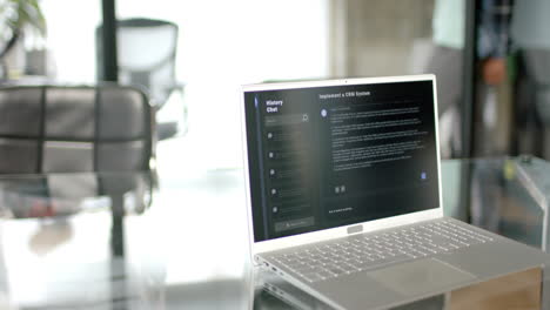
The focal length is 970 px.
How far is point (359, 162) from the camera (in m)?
1.476
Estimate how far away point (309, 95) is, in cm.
143.1
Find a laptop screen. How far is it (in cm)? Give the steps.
Position in the image: (339, 154)
Edge pixels: (249, 173), (435, 135)
Apparent span = sqrt((435 - 249)**2 + (173 - 135)**2) = 190 px
Physical span ~ 28.5 cm
Depth = focal length * physical span / apparent span = 970 * 28.5 / 190 = 145.5 cm
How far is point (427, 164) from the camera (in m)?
1.555
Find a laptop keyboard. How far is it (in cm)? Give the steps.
Position in the image: (376, 250)
Edge pixels: (273, 260), (491, 238)
Apparent span = sqrt((491 - 273)**2 + (260 - 238)**2) = 219 px
Physical span ~ 31.8 cm
Depth = focal length * physical span / apparent span = 970 * 31.8 / 219 = 140.8 cm
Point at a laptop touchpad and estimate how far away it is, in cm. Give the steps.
Position in the image: (420, 276)
Edge pixels: (371, 277), (473, 275)
Apparent span = sqrt((473 - 371)**2 + (277 - 275)**2) = 102 px
Physical span ~ 13.7 cm
Depth = focal length * physical span / apparent span = 970 * 13.7 / 102 = 130.3 cm
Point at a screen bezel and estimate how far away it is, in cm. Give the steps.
Position in the image: (337, 229)
Edge pixels: (250, 234), (436, 93)
Apparent span = sqrt((436 - 250)**2 + (234 - 93)**2) = 233 px
Physical span ~ 34.2 cm
Depth = focal length * physical span / apparent span = 970 * 34.2 / 233 = 142.4 cm
